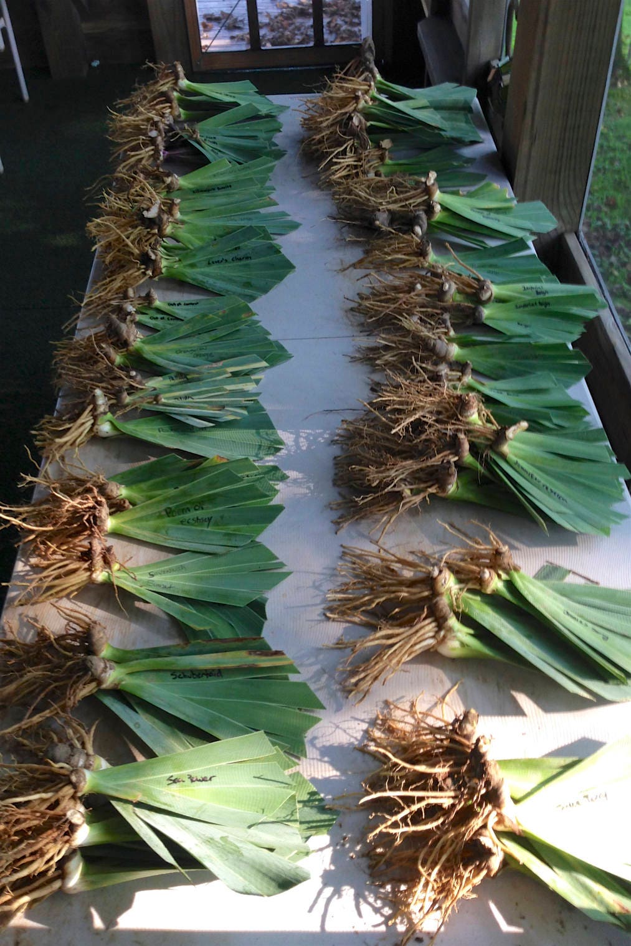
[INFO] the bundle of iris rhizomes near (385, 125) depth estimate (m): 2.542
